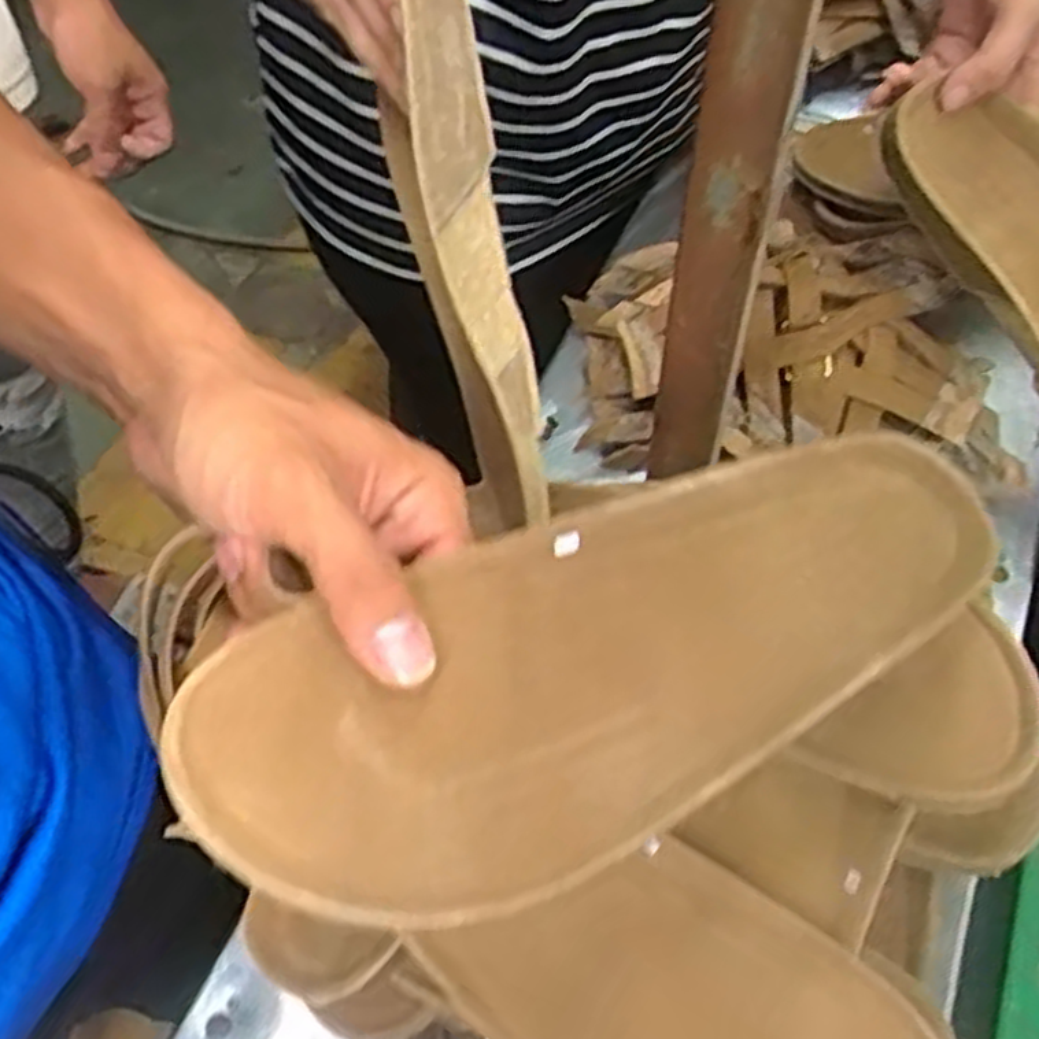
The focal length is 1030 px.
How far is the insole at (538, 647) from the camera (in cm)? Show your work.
Endpoints: (180, 821), (994, 553)
Actual size ≈ 25.2 cm
Apparent size = sqrt((994 - 180)^2 + (821 - 553)^2) = 857 px
Distance from the camera = focal length * actual size / apparent size = 1030 * 25.2 / 857 = 30.3 cm
